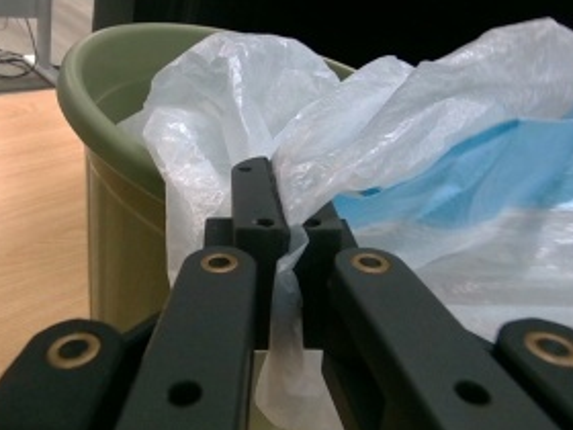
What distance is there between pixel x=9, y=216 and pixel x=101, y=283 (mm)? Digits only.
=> 226
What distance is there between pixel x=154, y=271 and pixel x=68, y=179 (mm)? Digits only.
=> 314
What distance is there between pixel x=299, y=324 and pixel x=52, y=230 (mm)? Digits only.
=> 343
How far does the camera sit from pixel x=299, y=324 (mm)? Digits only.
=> 92
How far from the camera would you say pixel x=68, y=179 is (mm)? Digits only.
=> 429
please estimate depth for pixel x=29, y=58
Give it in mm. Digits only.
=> 1958
